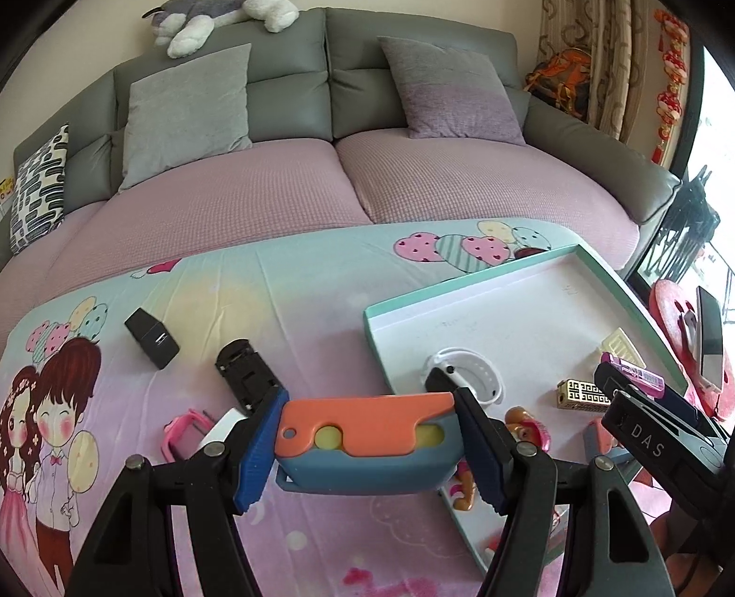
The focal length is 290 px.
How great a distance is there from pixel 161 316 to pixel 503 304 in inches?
14.12

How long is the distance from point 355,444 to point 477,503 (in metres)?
0.13

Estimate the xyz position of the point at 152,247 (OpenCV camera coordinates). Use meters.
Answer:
(-0.343, -0.089, 0.367)

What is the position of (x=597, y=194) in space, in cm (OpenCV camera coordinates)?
(60.7, -29.0, 55.3)

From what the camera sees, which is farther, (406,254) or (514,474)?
(406,254)

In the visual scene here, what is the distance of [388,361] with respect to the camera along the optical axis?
8.98 inches

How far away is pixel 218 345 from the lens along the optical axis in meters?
0.24

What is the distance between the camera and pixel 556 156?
0.76 m

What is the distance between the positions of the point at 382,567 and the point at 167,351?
0.819ft

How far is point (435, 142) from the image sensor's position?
643mm

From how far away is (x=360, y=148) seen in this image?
679mm

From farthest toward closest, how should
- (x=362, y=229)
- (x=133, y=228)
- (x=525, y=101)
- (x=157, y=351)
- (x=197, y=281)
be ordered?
1. (x=525, y=101)
2. (x=133, y=228)
3. (x=362, y=229)
4. (x=197, y=281)
5. (x=157, y=351)

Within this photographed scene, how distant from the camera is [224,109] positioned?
0.58 metres

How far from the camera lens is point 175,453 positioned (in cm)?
15.9

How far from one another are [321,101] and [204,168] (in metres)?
0.43

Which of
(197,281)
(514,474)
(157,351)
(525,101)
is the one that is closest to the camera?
(514,474)

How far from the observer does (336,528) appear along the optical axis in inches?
5.57

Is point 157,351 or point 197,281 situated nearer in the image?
point 157,351

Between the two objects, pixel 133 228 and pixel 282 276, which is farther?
pixel 133 228

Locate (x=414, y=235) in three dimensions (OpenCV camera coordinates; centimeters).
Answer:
(5.8, -7.8, 35.0)

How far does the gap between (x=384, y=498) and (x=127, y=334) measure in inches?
11.95

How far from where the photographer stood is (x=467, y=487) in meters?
0.14

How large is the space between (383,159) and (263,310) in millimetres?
458
